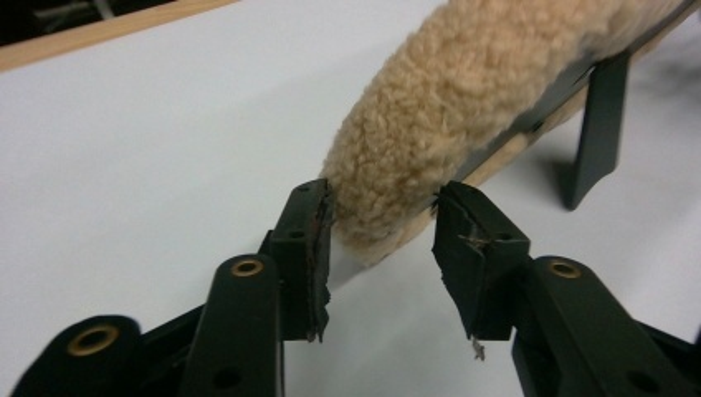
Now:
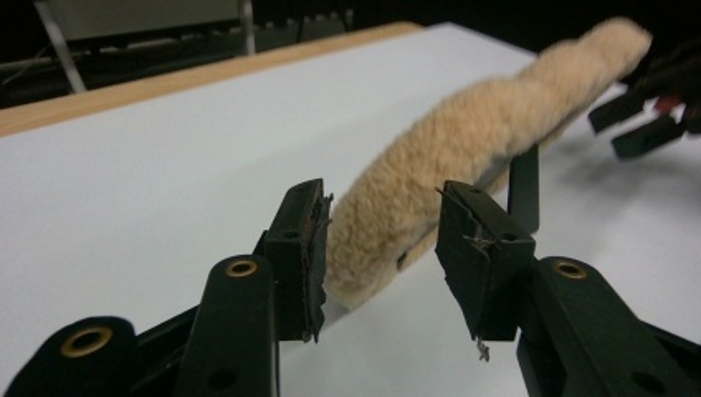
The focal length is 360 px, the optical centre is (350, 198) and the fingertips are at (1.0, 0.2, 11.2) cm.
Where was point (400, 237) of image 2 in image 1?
[427, 171]
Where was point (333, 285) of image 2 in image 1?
[339, 240]
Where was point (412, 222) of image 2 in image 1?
[445, 149]
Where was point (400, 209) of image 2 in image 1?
[425, 130]
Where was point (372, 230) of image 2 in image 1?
[386, 161]
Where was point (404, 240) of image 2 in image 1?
[432, 176]
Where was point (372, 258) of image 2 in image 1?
[387, 202]
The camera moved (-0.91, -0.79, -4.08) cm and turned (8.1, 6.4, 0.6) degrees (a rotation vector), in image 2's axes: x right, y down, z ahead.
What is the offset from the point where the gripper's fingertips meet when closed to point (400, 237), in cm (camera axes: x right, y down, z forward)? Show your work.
Same point in image 1: (427, 171)
Lens distortion: small
Corrected for the turn = (427, 171) rotated by (-8.1, -6.4, -0.6) degrees = (386, 221)
Disparity in y = 221 - 237 = -16 px
Pixels from centre = 221 - 198 = 23 px
Depth = (focal length * move down - pixels from centre * move ahead) / disparity = (360 * (-0.79) - 23 * (-4.08)) / (-16) = (-284.4 - (-93.84)) / (-16) = -190.56 / (-16) = 11.9 cm
Right of the camera = (x - centre x) * depth / focal length = (400 - 350) * 11.9 / 360 = 1.7 cm
Down from the camera = (y - centre y) * depth / focal length = (237 - 198) * 11.9 / 360 = 1.3 cm
From the fingertips = (right, down, depth) - fingertips = (1.7, 1.3, 11.9) - (1.0, 0.2, 11.2) = (0.7, 1.1, 0.7) cm
Between the fingers? maybe
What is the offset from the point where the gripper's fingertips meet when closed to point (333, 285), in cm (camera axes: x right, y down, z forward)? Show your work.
Same point in image 1: (339, 240)
Lens distortion: small
Corrected for the turn = (339, 240) rotated by (-8.1, -6.4, -0.6) degrees = (298, 294)
Disparity in x = 298 - 333 = -35 px
Pixels from centre = 298 - 350 = -52 px
Depth = (focal length * move right - pixels from centre * move ahead) / disparity = (360 * (-0.91) - (-52) * (-4.08)) / (-35) = (-327.6 - 212.16) / (-35) = -539.76 / (-35) = 15.4 cm
Right of the camera = (x - centre x) * depth / focal length = (333 - 350) * 15.4 / 360 = -0.7 cm
Down from the camera = (y - centre y) * depth / focal length = (285 - 198) * 15.4 / 360 = 3.7 cm
From the fingertips = (right, down, depth) - fingertips = (-0.7, 3.7, 15.4) - (1.0, 0.2, 11.2) = (-1.7, 3.5, 4.2) cm
Between the fingers? no
